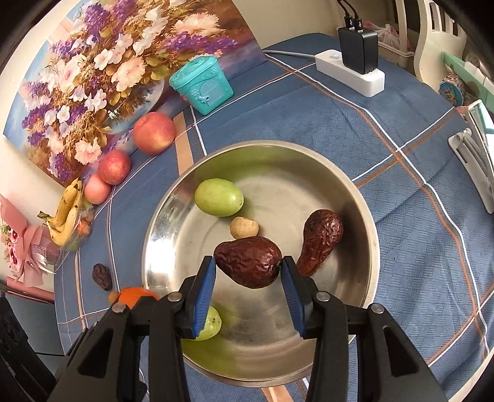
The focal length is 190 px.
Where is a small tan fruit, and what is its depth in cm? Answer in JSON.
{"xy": [242, 226], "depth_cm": 17.0}
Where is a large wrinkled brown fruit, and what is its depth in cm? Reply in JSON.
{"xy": [251, 261], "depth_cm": 10.6}
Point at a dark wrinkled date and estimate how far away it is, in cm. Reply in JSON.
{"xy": [102, 277], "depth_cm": 24.4}
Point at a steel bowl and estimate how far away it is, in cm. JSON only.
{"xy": [283, 180], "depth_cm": 18.6}
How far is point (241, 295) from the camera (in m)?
0.170
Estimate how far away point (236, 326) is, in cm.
16.0
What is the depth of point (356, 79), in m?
0.178
